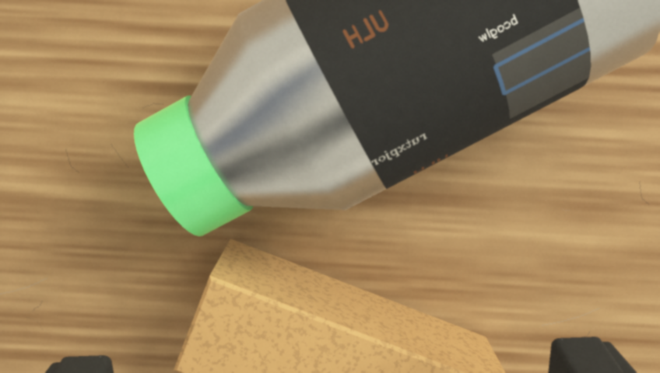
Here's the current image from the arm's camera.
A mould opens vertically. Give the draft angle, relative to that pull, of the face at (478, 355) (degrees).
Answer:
0°.
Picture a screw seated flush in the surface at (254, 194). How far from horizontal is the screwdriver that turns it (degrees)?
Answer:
41°.
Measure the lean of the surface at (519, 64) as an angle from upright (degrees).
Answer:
65°.
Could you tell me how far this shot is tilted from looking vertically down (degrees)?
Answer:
11°.
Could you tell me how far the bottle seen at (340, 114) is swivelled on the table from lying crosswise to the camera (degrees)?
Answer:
28°.
